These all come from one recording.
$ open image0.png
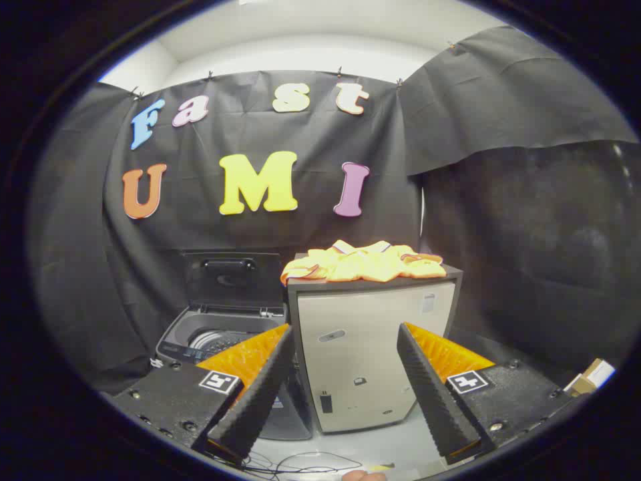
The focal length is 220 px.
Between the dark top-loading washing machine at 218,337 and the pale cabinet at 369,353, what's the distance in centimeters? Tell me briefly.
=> ~51.7 cm
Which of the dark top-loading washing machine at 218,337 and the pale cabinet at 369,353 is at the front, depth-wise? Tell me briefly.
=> The pale cabinet.
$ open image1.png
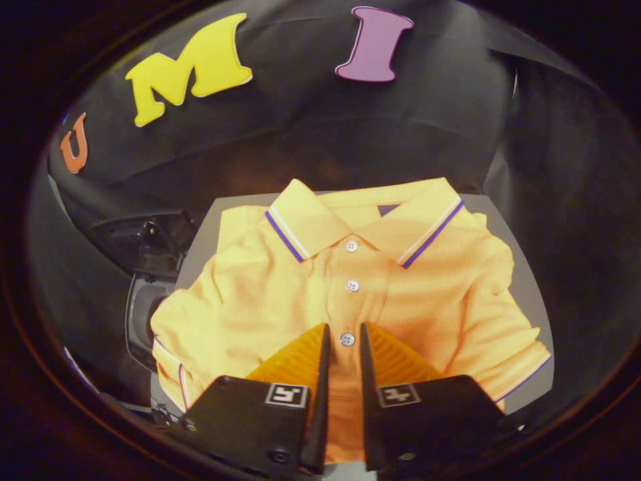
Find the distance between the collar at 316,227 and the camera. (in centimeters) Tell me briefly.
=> Approximately 15.5 cm.
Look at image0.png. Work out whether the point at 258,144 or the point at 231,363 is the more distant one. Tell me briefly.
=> The point at 258,144, I'd say.
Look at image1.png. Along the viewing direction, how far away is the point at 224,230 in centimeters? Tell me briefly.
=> About 18.2 cm from the camera.
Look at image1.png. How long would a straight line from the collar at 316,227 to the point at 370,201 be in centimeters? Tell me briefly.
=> My estimate is 5.8 cm.
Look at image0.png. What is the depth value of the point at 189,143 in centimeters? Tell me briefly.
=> The camera is 84.1 cm from the point at 189,143.
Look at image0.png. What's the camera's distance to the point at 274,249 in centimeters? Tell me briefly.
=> I'd estimate 99.1 cm.
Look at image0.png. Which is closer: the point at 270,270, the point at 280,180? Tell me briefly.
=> It's the point at 270,270.
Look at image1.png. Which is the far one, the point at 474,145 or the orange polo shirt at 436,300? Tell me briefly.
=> The point at 474,145 is further.
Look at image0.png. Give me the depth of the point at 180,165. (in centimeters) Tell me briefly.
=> Estimated at 85.6 cm.
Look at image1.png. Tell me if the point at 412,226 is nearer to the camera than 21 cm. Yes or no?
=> yes
